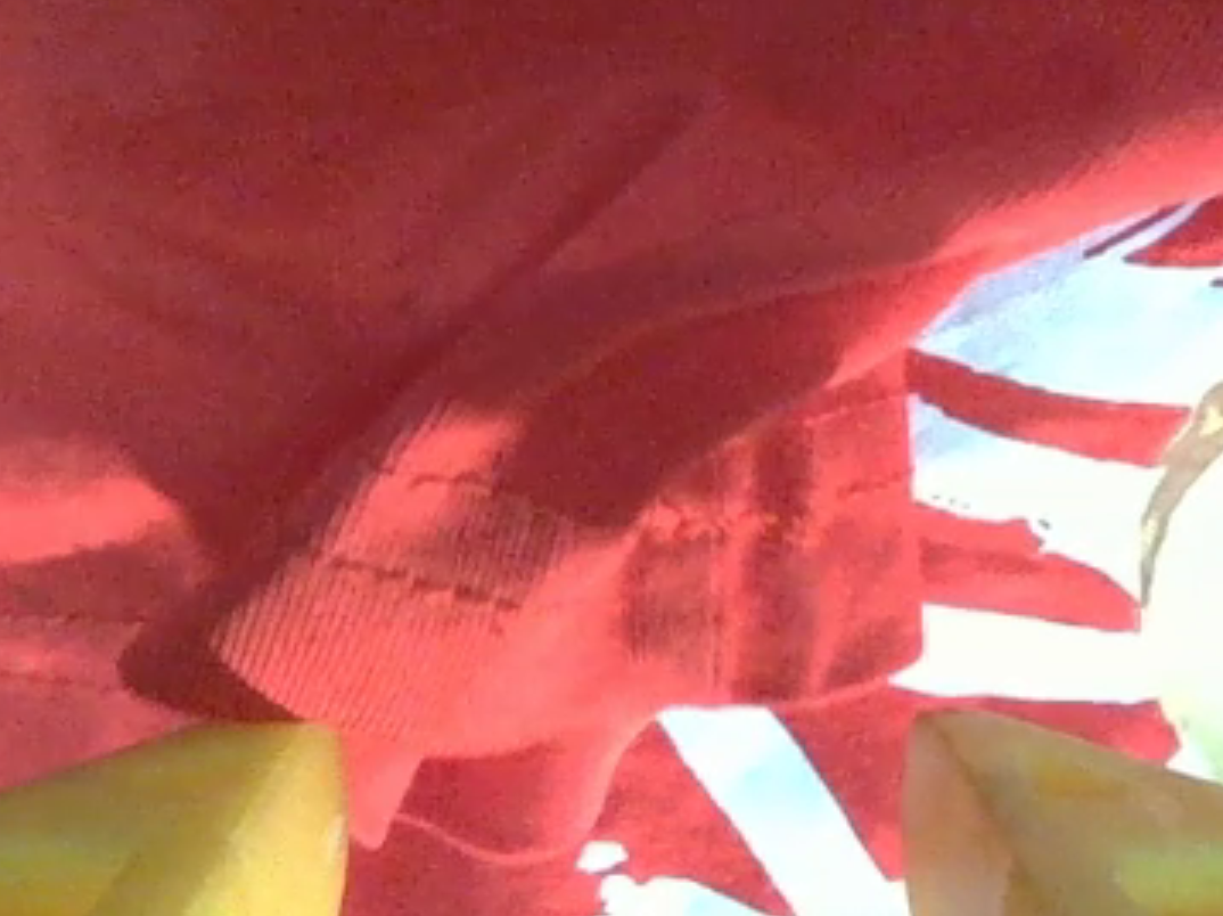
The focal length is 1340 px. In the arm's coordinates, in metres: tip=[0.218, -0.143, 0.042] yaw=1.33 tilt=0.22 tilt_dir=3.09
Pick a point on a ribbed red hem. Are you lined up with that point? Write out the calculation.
Ribbed red hem: pixel (415, 582)
Spot straight below the gripper: (626, 692)
Offset right in the picture ~ -0.014 m
Offset up in the picture ~ 0.014 m
Picture right, in the arm's axes = (cos(yaw), sin(yaw)) = (cos(1.33), sin(1.33)) = (0.238, 0.971)
Picture up, in the arm's axes = (-sin(yaw), cos(yaw)) = (-0.971, 0.238)
Move = offset right * picture right + offset up * picture up = -0.014 * (0.238, 0.971) + 0.014 * (-0.971, 0.238) = (-0.017, -0.010) m
Goal = tip + move = (0.218, -0.143) + (-0.017, -0.010) = (0.201, -0.153) m
Distance to move = sqrt((-0.017)**2 + (-0.010)**2) = 0.01972 m
Lined up (within 0.02 m)? 0.01972 < 0.02, so yes
